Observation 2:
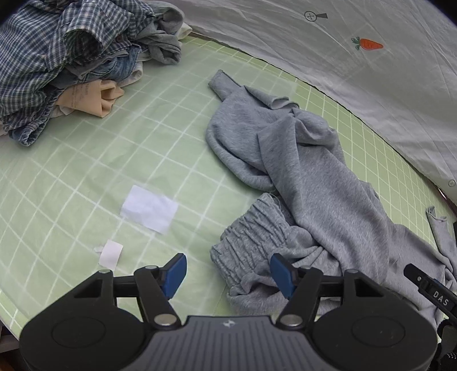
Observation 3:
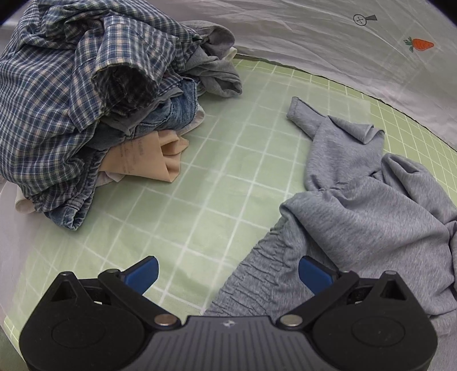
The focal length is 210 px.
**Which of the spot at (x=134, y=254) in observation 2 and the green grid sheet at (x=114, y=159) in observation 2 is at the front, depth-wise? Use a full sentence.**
Comparing the spot at (x=134, y=254) in observation 2 and the green grid sheet at (x=114, y=159) in observation 2, the smaller distance from the camera belongs to the spot at (x=134, y=254) in observation 2.

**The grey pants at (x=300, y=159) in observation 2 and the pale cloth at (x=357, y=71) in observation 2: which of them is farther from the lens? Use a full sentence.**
As for the grey pants at (x=300, y=159) in observation 2 and the pale cloth at (x=357, y=71) in observation 2, the farther away is the pale cloth.

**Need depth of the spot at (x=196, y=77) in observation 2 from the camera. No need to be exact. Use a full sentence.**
The distance between the lens and the spot at (x=196, y=77) in observation 2 is 33 cm.

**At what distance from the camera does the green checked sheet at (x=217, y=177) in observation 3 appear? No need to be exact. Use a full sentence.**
The depth of the green checked sheet at (x=217, y=177) in observation 3 is 24 cm.

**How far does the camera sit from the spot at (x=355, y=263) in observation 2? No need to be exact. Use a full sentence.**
The distance between the lens and the spot at (x=355, y=263) in observation 2 is 20 cm.

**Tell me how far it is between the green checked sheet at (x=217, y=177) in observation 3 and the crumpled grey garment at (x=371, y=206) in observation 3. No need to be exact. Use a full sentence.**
A string stretched from the green checked sheet at (x=217, y=177) in observation 3 to the crumpled grey garment at (x=371, y=206) in observation 3 would measure 16 cm.

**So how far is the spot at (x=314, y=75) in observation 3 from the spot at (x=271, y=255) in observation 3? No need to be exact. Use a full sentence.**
Measured point to point, the spot at (x=314, y=75) in observation 3 and the spot at (x=271, y=255) in observation 3 are 40 cm apart.

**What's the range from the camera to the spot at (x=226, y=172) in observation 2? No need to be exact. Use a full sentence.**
The picture puts the spot at (x=226, y=172) in observation 2 at a depth of 26 cm.

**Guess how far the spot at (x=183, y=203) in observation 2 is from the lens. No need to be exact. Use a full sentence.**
The distance from the camera to the spot at (x=183, y=203) in observation 2 is 23 cm.

